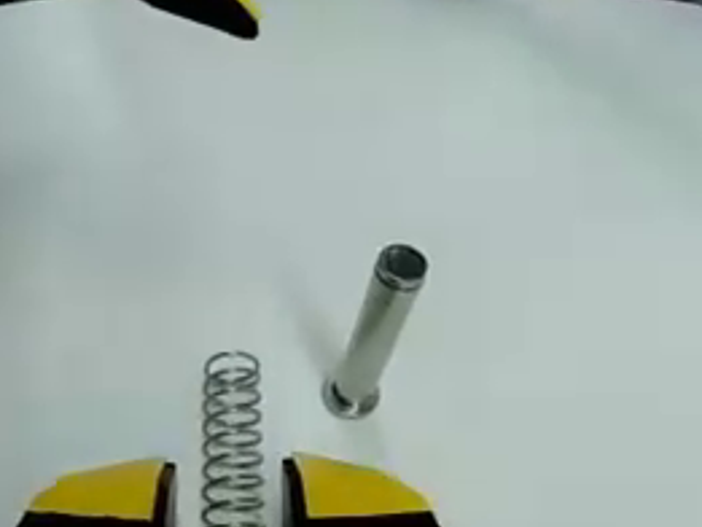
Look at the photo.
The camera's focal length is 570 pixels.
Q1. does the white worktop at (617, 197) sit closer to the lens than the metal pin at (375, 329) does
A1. No.

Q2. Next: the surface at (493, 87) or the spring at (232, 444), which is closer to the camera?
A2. The spring at (232, 444).

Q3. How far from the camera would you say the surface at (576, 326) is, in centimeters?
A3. 20.2 centimeters.

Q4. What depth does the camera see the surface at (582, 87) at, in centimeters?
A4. 36.5 centimeters.

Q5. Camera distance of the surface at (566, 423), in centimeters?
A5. 17.1 centimeters.

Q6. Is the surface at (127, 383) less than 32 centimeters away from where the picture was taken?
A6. Yes.

